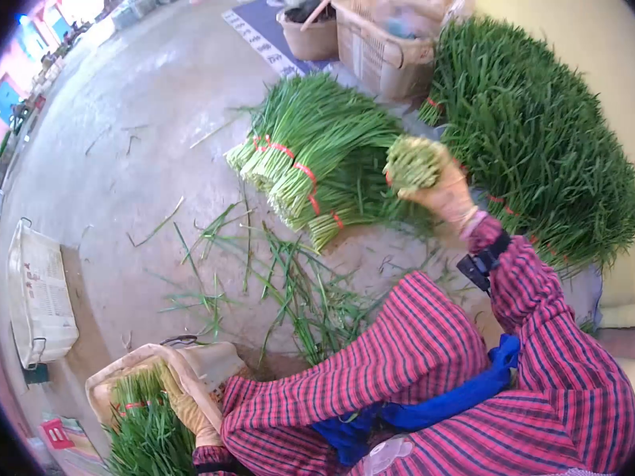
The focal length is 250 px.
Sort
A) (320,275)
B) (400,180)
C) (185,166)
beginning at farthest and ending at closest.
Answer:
(185,166)
(320,275)
(400,180)

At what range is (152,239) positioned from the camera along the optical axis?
82.2 centimetres

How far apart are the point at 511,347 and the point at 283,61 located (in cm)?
132.7

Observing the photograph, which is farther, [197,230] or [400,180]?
[197,230]

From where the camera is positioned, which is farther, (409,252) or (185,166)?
(185,166)

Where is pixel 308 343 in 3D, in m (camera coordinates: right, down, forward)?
(-0.030, 0.314, 0.681)

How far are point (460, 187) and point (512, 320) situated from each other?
0.23 meters

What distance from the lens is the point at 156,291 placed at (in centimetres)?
81.8

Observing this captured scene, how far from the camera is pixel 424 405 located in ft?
0.85

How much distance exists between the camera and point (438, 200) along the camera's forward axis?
0.34 meters

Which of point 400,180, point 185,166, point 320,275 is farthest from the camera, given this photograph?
point 185,166

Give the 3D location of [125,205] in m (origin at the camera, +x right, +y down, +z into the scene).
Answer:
(-0.874, -0.140, 0.844)

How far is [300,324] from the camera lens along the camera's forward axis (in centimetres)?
69.3

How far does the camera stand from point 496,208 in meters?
0.69

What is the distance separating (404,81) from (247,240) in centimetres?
81.1

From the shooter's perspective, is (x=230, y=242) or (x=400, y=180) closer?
(x=400, y=180)

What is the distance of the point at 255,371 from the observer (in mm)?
667

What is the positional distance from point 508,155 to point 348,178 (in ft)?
1.56

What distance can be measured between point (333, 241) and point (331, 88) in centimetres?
49.9

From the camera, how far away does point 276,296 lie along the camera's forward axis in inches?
28.34

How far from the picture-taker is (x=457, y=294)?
0.69 m

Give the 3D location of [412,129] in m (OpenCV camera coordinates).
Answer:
(0.336, -0.388, 0.768)

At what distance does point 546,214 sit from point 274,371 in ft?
3.24
